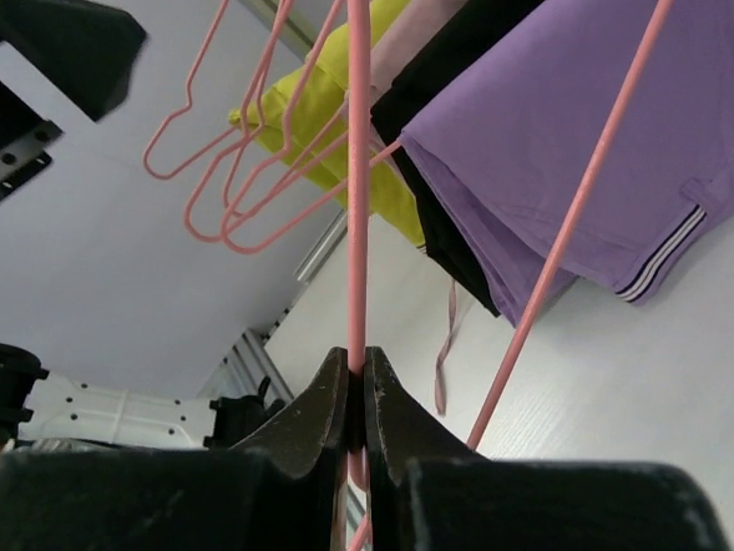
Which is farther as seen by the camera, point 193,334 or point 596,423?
point 193,334

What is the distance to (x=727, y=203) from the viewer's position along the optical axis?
0.422 metres

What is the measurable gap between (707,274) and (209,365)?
802 mm

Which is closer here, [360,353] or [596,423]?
[360,353]

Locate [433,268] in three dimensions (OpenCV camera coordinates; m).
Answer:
(0.091, -0.009, 0.676)

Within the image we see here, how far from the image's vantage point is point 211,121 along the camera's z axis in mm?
740

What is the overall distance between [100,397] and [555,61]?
21.54 inches

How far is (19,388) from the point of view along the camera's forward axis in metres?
0.498

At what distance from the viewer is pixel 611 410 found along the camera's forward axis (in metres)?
0.442

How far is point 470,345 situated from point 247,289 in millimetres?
468

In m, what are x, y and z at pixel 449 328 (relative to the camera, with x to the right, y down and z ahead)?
(0.103, 0.066, 0.607)

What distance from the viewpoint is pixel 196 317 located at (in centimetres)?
87.4

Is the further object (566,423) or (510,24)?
(566,423)

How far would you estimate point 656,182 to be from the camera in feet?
1.260

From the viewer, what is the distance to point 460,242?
428mm

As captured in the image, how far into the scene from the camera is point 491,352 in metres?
0.555

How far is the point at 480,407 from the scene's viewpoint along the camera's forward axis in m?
0.533

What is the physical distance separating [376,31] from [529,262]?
26.5cm

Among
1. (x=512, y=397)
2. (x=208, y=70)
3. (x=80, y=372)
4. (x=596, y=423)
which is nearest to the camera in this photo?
(x=596, y=423)

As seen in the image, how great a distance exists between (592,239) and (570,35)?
0.554 ft

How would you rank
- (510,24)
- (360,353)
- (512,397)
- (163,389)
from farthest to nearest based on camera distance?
(163,389)
(512,397)
(510,24)
(360,353)

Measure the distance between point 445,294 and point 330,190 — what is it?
0.203 m

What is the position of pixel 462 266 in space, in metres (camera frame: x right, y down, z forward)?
(0.089, -0.008, 0.452)
